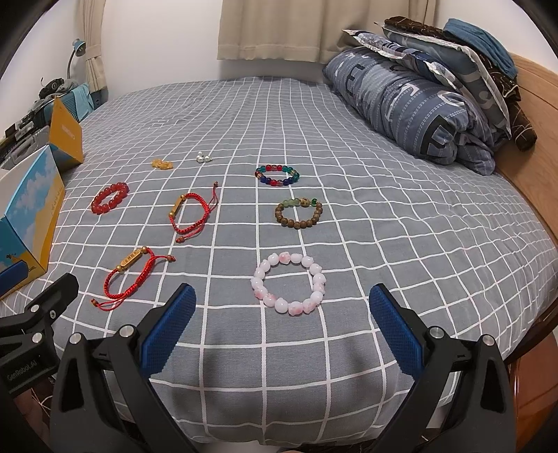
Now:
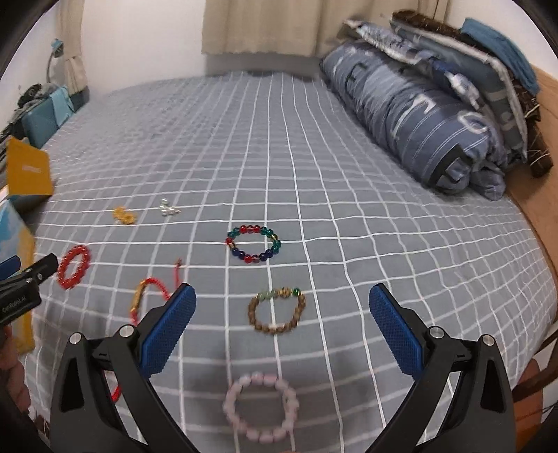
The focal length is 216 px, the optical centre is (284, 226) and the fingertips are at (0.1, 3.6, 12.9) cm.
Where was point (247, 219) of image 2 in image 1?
[271, 163]
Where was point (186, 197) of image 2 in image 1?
[217, 153]
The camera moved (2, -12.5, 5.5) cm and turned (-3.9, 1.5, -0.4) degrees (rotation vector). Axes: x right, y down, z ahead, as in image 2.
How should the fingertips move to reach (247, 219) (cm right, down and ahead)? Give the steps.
Same point in image 1: (271, 163)
Lens distortion: small
Corrected for the turn = (271, 163) rotated by (3.9, -1.5, 0.4) degrees = (265, 146)
Disparity in y = 146 - 219 = -73 px
Pixels from centre = 146 - 226 = -80 px
Depth = (focal length · move down - pixels from centre · move ahead) / disparity = (216 · (-12.5) - (-80) · 5.5) / (-73) = (-2700 - (-440)) / (-73) = -2260 / (-73) = 31.0 cm
Right of the camera = (x - centre x) · depth / focal length = (247 - 284) · 31.0 / 216 = -5.3 cm
Down from the camera = (y - centre y) · depth / focal length = (219 - 226) · 31.0 / 216 = -1.0 cm
From the fingertips = (right, down, depth) - fingertips = (-5.3, -1.0, 31.0) - (0.1, 3.6, 12.9) = (-5.4, -4.6, 18.1) cm
Between the fingers? no
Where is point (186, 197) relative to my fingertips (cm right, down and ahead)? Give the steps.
Same point in image 1: (217, 153)
Lens distortion: too large to triangulate
Estimated depth ≈ 32.3 cm
Right of the camera ≈ -16.1 cm
Down from the camera ≈ -4.7 cm
From the fingertips = (right, down, depth) - fingertips = (-16.1, -4.7, 32.3) - (0.1, 3.6, 12.9) = (-16.2, -8.3, 19.4) cm
Between the fingers? no
